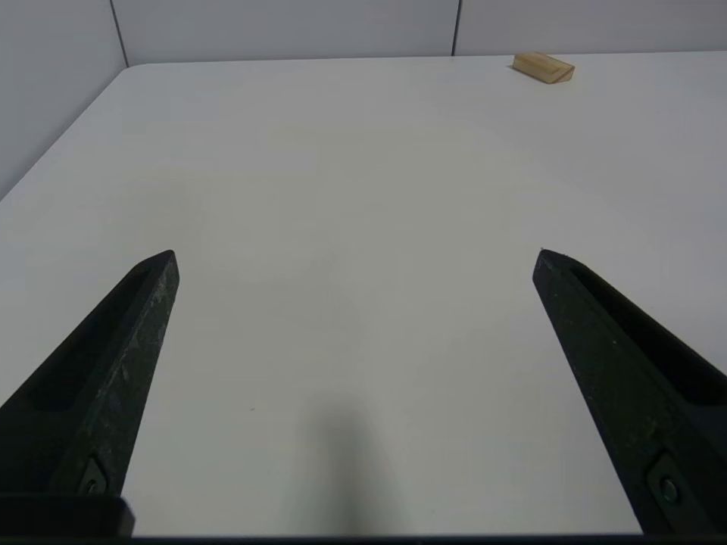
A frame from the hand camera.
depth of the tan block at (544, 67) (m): 0.54
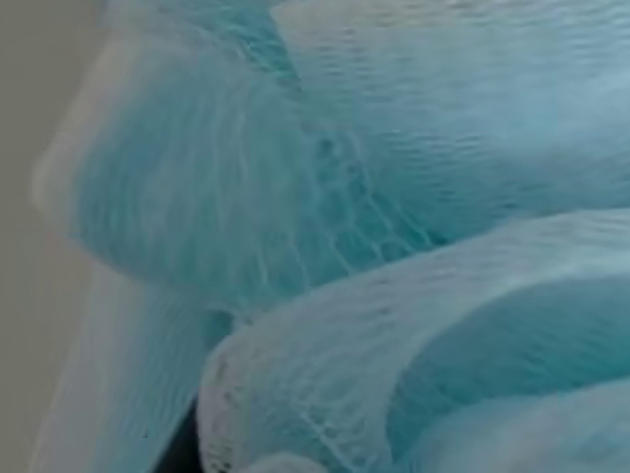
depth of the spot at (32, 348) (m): 0.15
